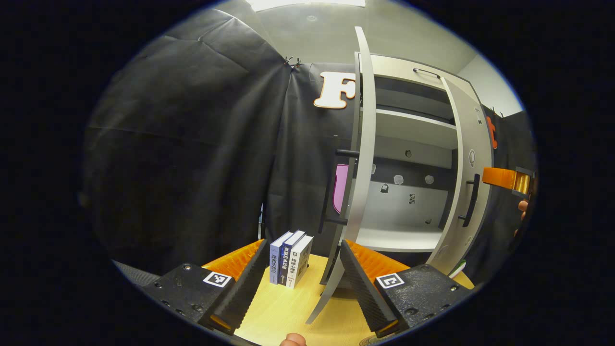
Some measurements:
Q: What's the depth of the spot at pixel (286,154) in this frame?
A: Maybe 77.4 cm.
Q: In this picture, how far from the camera is the books located at (294,260)?
A: That's 46.0 cm.
Q: The spot at pixel (381,211) is how far from the books located at (294,260)?
A: Approximately 41.5 cm.
Q: Find the depth of the spot at pixel (332,94).
A: It's about 72.8 cm away.
Q: Need the camera-distance difference: the spot at pixel (437,188) minus the spot at pixel (184,162).
A: Around 17.5 cm deeper.
Q: Of the spot at pixel (306,159) and the spot at pixel (300,271), which sits deeper in the scene?
A: The spot at pixel (306,159) is the more distant one.
